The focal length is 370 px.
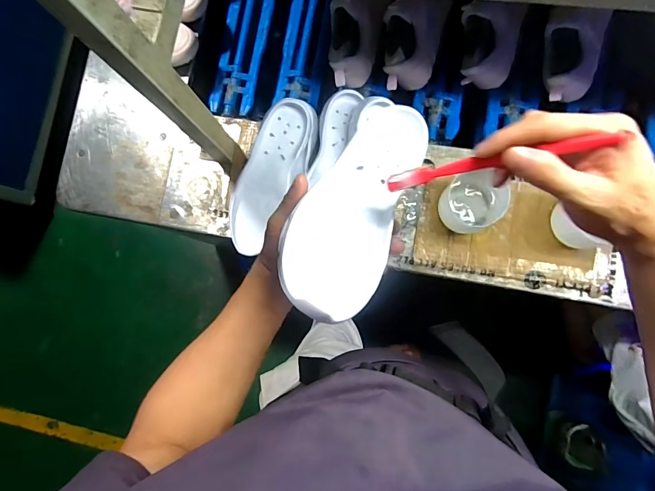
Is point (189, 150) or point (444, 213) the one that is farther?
point (189, 150)

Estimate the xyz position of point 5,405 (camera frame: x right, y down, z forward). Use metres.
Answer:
(-1.242, 0.618, 1.405)

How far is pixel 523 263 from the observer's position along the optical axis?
637 mm

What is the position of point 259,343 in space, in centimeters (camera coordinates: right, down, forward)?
(-7.4, 10.8, 40.5)

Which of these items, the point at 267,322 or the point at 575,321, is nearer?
the point at 267,322

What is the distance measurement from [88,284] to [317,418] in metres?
1.46

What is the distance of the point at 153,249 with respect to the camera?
4.549ft

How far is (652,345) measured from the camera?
11.90 inches

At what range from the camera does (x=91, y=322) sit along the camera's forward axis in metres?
1.42

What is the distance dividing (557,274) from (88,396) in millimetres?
1605

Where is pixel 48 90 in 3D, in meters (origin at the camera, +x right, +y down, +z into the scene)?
(-1.033, -0.574, 1.370)

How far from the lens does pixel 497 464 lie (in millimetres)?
282

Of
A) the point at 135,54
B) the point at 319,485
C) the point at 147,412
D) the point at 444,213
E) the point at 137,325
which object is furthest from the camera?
the point at 137,325

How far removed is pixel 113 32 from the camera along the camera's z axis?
1.233ft

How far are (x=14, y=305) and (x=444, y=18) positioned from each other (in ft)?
5.96

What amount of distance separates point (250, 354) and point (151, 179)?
49.8cm

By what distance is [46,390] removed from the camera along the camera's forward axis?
1405 millimetres

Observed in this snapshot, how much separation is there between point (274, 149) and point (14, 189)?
122.7cm

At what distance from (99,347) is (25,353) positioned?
0.29 m

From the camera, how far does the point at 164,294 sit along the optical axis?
1389mm

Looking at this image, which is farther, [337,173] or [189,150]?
[189,150]

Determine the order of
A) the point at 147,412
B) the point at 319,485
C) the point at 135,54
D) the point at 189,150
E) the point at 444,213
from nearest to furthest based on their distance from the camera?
the point at 319,485 < the point at 147,412 < the point at 135,54 < the point at 444,213 < the point at 189,150

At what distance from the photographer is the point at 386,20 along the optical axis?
68.4 cm
